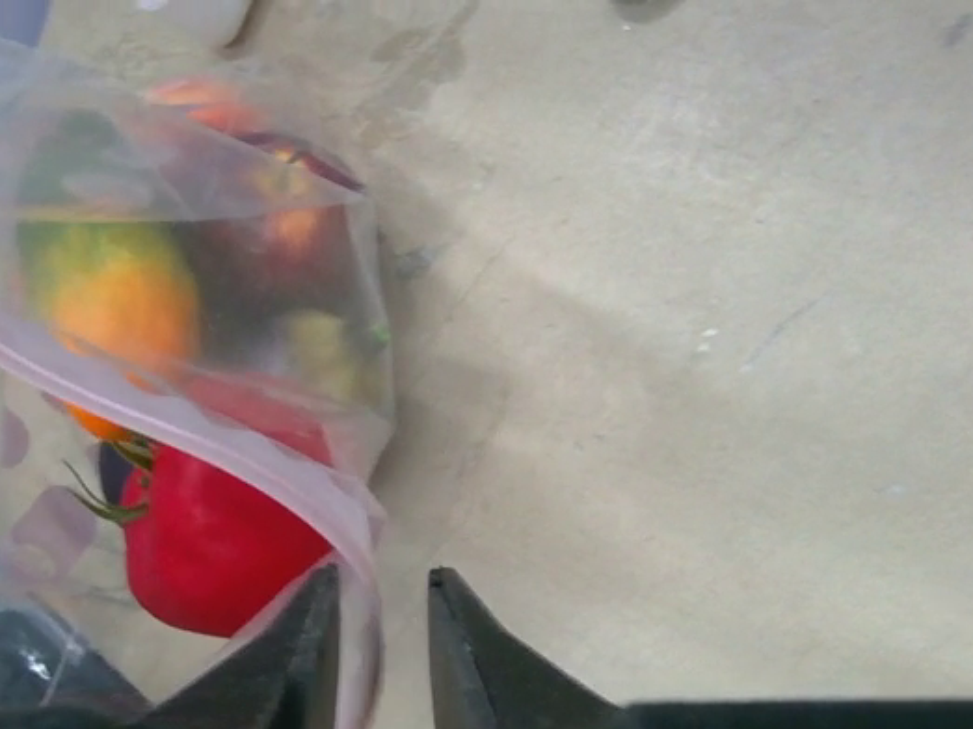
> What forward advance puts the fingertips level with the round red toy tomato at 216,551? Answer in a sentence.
The forward offset of the round red toy tomato at 216,551 from the gripper's fingertips along the gripper's pointing direction is 6.2 cm.
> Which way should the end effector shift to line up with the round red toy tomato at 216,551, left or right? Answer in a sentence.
Horizontally, the round red toy tomato at 216,551 is offset from the gripper to the left.
